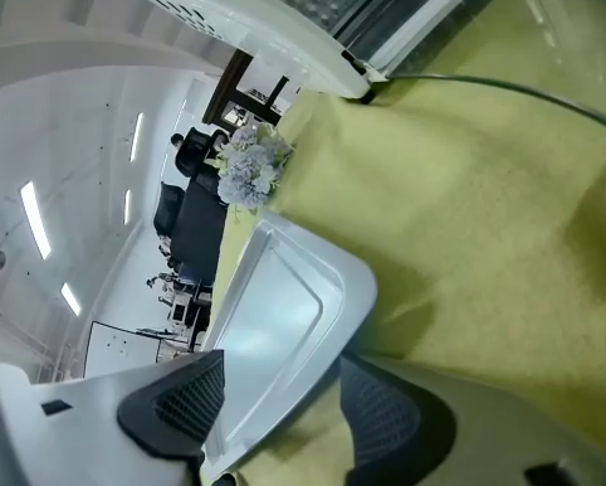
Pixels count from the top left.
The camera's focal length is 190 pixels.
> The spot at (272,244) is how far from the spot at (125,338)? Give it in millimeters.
2719 millimeters.
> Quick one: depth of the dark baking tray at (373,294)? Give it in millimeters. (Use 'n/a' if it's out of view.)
n/a
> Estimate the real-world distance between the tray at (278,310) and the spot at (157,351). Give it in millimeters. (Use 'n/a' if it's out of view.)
2673 millimeters.
